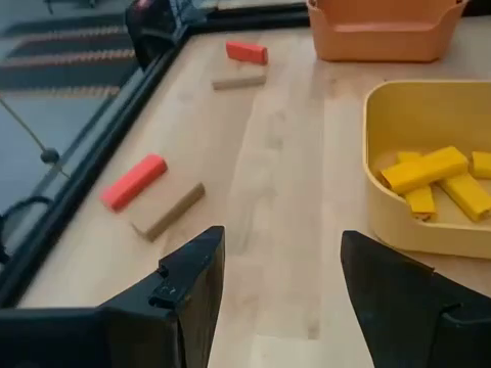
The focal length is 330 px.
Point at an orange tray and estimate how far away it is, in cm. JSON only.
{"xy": [373, 21], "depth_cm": 55.1}
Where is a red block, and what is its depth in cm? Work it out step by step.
Location: (117, 197)
Edges: (106, 206), (162, 157)
Size in pixels = sqrt((162 - 106)^2 + (206 - 157)^2) = 74 px
Actual size: about 7.8 cm
Distance from the camera = focal length * actual size / size in pixels = 330 * 7.8 / 74 = 34.8 cm
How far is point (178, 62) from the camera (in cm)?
56.9
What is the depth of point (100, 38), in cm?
297.5
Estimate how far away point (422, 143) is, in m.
0.330
